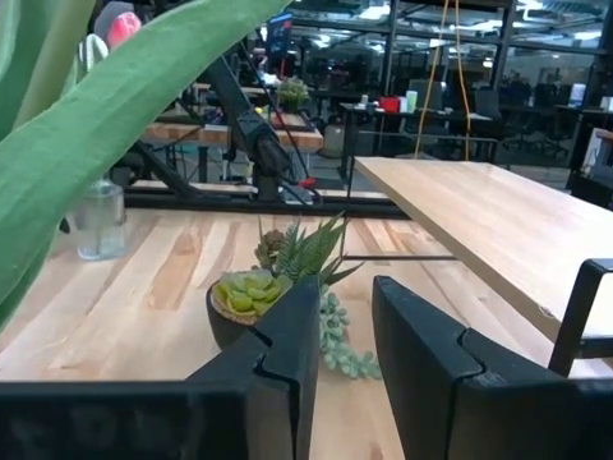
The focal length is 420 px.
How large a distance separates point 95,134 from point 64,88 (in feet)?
0.038

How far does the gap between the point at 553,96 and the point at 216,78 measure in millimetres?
3867

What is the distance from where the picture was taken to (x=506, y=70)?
3.795m

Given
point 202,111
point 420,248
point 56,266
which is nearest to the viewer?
point 56,266

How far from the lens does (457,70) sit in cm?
383.1

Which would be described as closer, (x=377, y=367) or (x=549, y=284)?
(x=549, y=284)

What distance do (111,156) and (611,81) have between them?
4.337 metres

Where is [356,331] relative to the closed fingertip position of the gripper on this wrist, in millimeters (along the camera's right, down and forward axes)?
(39, 87, 320)

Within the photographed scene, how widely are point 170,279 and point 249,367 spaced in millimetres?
473

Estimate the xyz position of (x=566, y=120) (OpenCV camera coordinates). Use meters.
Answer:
(2.295, -0.964, 3.583)

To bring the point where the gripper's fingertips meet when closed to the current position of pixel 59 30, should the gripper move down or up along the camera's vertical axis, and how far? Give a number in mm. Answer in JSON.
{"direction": "up", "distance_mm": 52}

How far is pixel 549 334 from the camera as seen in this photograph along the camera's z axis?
192 mm

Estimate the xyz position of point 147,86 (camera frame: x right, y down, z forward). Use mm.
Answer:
(-26, -24, 69)

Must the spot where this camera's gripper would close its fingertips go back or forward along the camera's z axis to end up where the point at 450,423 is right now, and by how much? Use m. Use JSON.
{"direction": "back", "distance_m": 0.047}

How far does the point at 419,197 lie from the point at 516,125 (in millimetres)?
4002

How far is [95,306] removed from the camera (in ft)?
1.441

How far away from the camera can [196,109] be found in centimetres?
192.3

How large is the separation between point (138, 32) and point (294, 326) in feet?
0.186

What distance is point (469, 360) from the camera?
6.3 cm

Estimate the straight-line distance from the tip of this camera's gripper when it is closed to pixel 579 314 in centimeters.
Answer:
12.4

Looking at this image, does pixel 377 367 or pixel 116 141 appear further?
pixel 377 367

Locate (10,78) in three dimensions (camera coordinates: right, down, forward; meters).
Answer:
(-0.050, -0.026, 0.071)

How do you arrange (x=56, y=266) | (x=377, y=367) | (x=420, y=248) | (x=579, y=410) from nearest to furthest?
1. (x=579, y=410)
2. (x=377, y=367)
3. (x=56, y=266)
4. (x=420, y=248)

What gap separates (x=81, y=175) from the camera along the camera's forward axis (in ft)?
0.233

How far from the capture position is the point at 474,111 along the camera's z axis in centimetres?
366.4

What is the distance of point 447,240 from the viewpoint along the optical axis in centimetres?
29.2

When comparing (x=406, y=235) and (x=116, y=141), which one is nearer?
(x=116, y=141)
